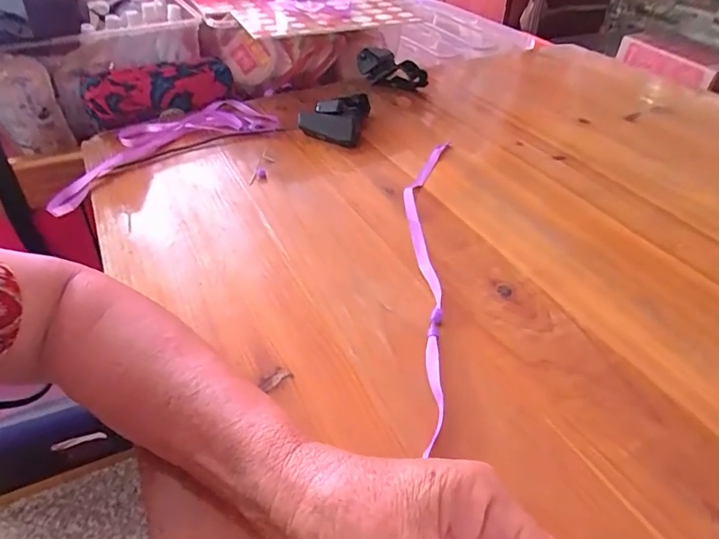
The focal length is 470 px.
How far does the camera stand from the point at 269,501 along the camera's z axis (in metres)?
0.183

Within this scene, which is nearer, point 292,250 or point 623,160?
point 292,250

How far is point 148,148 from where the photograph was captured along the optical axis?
549 millimetres

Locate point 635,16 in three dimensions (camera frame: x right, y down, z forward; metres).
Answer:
(1.349, -1.233, 2.282)

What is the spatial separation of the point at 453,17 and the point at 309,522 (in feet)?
3.879

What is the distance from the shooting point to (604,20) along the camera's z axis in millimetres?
2376

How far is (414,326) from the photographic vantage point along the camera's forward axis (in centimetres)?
33.3

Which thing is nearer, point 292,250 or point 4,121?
point 292,250

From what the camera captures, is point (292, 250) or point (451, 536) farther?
point (292, 250)

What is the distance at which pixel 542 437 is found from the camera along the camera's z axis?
278 millimetres

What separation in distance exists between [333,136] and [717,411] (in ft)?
1.439

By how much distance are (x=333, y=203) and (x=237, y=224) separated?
0.308 feet

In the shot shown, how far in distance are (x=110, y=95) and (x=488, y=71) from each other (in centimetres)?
61.3

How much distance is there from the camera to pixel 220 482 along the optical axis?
212 millimetres

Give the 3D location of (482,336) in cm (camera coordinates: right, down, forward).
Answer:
(8.9, 4.8, 33.7)

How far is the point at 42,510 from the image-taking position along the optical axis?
0.958 meters

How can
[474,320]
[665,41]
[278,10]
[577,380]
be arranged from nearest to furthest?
[577,380] → [474,320] → [278,10] → [665,41]

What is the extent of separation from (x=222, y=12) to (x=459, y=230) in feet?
1.544

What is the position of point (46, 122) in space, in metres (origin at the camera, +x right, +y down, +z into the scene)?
(-0.397, -0.187, 0.593)

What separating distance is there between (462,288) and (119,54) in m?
0.530

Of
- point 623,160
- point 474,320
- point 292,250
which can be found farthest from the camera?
point 623,160

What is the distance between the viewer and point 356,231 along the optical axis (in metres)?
0.421

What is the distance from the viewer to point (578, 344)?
1.074ft
